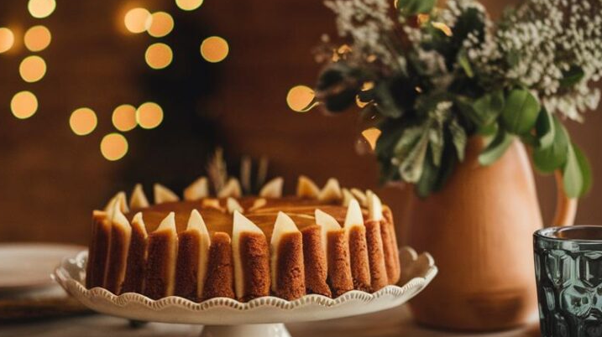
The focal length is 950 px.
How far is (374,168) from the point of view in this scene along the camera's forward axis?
3.36 metres

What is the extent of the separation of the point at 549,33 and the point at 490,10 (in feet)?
4.89

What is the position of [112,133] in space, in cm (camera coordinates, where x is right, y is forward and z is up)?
(-70, 355, 13)

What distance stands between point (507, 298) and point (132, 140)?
2292 mm

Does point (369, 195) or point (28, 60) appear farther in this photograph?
point (28, 60)

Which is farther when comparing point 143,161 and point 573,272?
point 143,161

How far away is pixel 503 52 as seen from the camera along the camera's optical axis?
135cm

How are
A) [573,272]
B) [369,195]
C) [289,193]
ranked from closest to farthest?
1. [573,272]
2. [369,195]
3. [289,193]

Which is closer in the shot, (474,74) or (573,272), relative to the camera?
(573,272)

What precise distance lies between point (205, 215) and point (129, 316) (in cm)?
23

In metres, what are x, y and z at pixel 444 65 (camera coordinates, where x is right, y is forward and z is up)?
(0.20, 1.35, 0.14)

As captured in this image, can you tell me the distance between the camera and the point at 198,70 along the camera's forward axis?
3444 mm

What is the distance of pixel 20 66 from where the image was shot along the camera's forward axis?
3603 mm

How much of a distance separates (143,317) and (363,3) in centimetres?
61

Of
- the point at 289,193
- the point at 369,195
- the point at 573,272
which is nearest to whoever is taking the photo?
the point at 573,272

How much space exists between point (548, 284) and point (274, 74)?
8.03ft

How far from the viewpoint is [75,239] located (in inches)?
142

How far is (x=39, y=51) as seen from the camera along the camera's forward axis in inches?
141

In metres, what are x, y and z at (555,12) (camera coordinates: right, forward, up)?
(0.36, 1.37, 0.22)

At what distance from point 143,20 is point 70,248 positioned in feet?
5.46

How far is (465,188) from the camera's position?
1474mm

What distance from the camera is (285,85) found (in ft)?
11.1

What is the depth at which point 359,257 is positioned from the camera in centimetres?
121
